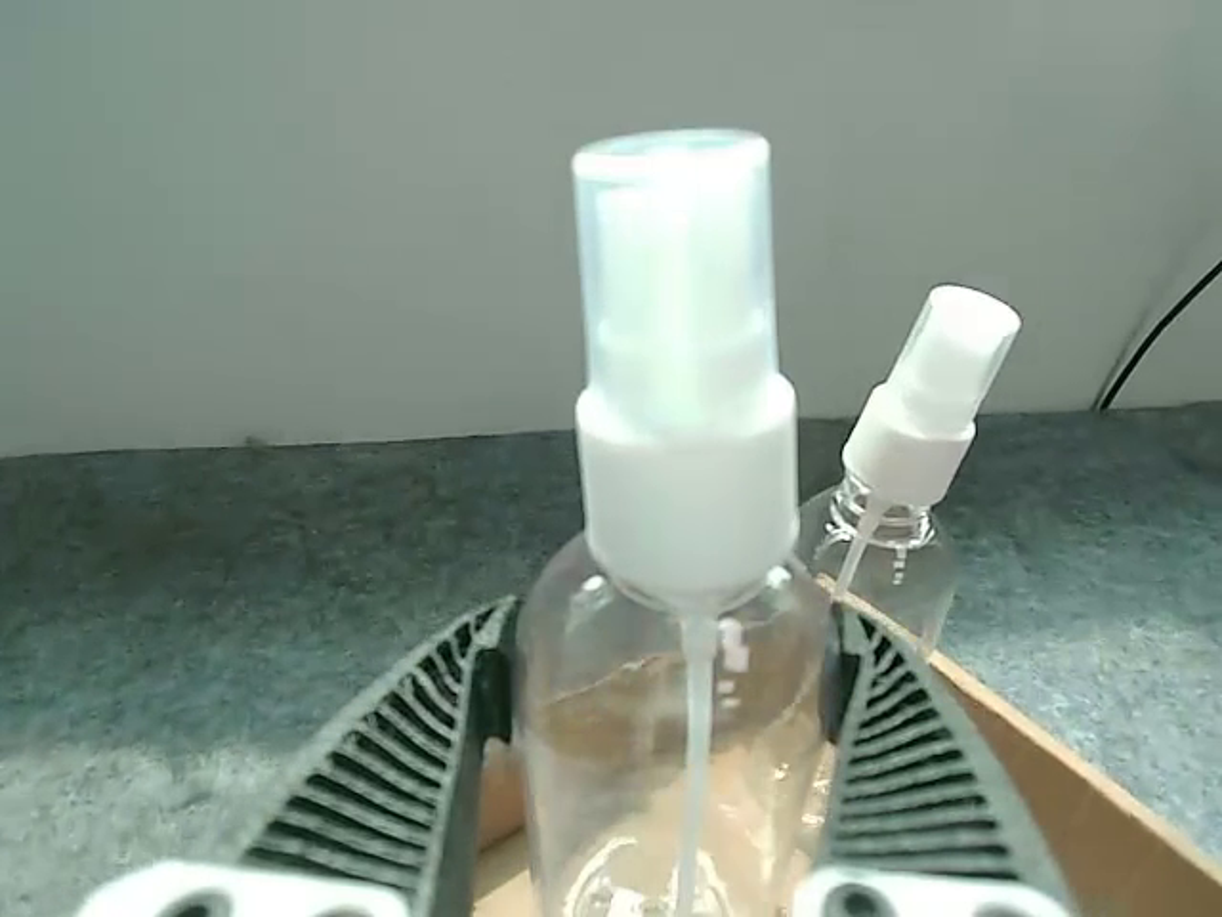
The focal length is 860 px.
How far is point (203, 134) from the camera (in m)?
0.305
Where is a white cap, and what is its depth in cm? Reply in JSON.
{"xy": [913, 430], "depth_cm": 17.3}
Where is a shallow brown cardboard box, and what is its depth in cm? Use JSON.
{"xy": [1131, 868], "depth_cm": 20.0}
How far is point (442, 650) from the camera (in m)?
0.111
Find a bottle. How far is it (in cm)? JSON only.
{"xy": [697, 820], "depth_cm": 11.1}
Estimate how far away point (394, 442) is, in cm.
37.9
